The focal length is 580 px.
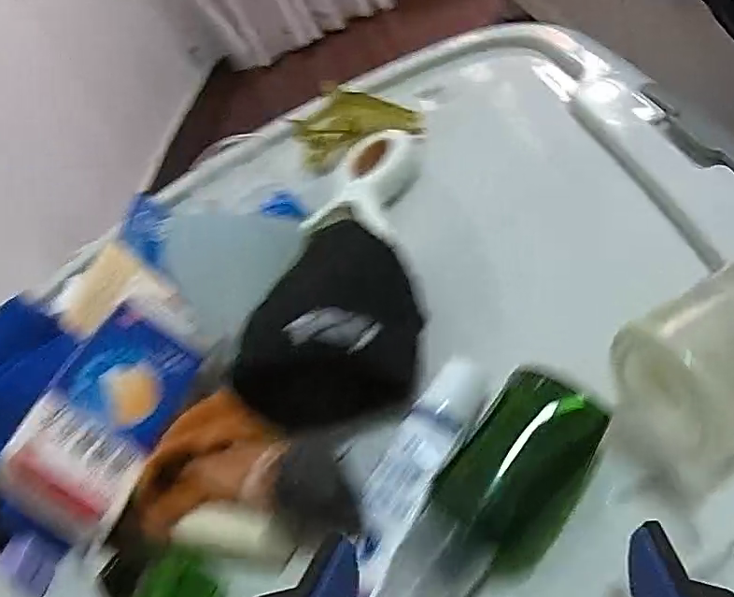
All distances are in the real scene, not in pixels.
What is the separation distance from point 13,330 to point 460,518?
0.704 feet

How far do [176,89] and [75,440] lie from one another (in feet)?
5.603

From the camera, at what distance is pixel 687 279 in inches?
6.92

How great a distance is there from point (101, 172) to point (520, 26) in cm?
108.8

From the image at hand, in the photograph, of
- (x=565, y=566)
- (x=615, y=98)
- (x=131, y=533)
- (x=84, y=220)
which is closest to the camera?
(x=565, y=566)

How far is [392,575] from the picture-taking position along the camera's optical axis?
5.54 inches

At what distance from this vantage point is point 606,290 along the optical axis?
189mm

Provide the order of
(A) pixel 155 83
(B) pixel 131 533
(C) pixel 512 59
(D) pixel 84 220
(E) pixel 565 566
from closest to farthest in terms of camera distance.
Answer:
(E) pixel 565 566
(B) pixel 131 533
(C) pixel 512 59
(D) pixel 84 220
(A) pixel 155 83

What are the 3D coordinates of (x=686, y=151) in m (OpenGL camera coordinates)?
(0.128, 0.066, -0.207)

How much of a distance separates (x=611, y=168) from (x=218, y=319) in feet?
0.581

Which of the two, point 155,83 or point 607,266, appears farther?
point 155,83

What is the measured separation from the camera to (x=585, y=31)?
0.726 m

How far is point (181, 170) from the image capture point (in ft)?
4.945

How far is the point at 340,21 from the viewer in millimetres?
1800

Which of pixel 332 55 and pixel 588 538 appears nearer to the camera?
pixel 588 538

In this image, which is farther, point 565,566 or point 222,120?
point 222,120

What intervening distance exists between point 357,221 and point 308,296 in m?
0.041

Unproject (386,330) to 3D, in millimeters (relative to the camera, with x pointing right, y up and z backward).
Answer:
(6, -10, -188)

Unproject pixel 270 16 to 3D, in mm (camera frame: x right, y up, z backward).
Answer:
(-366, 955, -1765)

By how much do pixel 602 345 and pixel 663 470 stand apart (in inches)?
1.95

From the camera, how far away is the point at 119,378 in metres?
0.220

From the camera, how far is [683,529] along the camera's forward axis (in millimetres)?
123

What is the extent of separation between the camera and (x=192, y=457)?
18.9 cm
